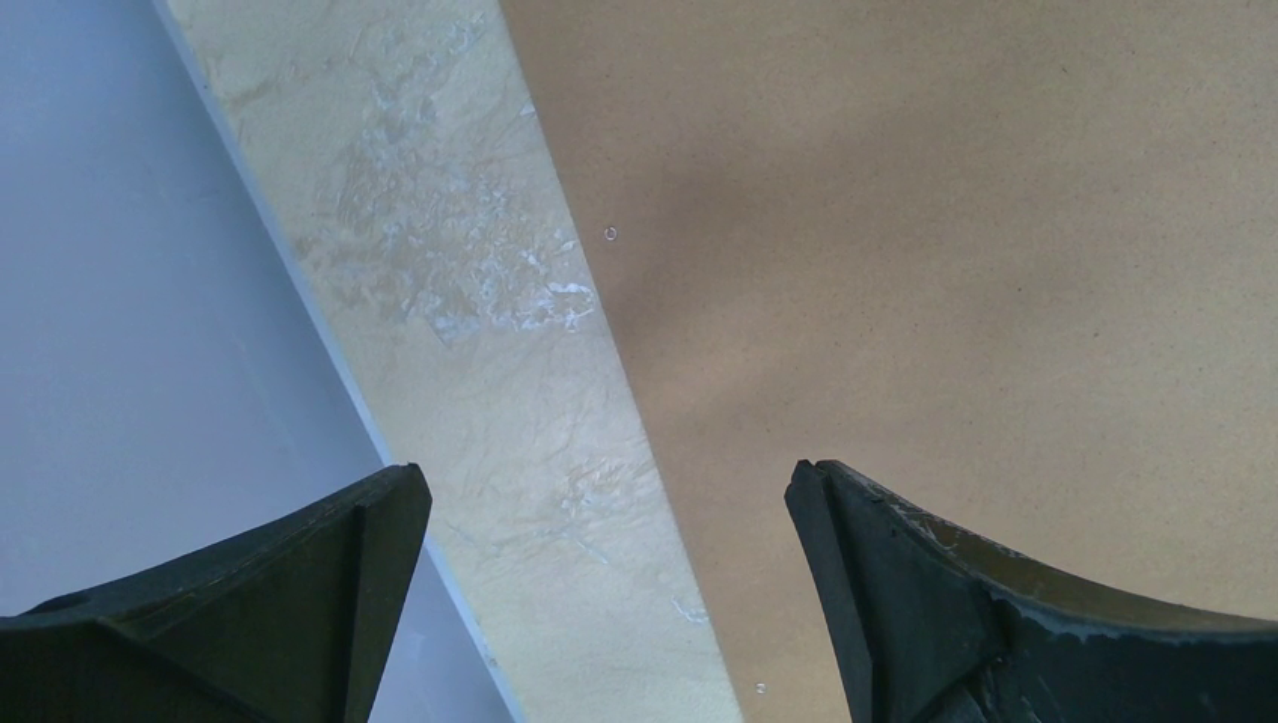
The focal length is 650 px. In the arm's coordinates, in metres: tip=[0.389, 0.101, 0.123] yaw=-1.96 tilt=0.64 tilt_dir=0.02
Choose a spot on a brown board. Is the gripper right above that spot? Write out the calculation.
Brown board: at (933, 196)
Spot straight below the gripper: (705, 367)
Error right in the image ≈ 0.073 m
Error up in the image ≈ 0.064 m
Image right, in the arm's axes = (cos(yaw), sin(yaw)) = (cos(-1.96), sin(-1.96)) = (-0.379, -0.925)
Image up, in the arm's axes = (-sin(yaw), cos(yaw)) = (0.925, -0.379)
Move = error right × image right + error up × image up = 0.073 × (-0.379, -0.925) + 0.064 × (0.925, -0.379) = (0.032, -0.092) m
Target = tip + move = (0.389, 0.101) + (0.032, -0.092) = (0.421, 0.009) m
Length of the move = √(0.032² + (-0.092)²) = 0.097 m
Lined up (within 0.02 m)? 0.097 ≥ 0.02, so no
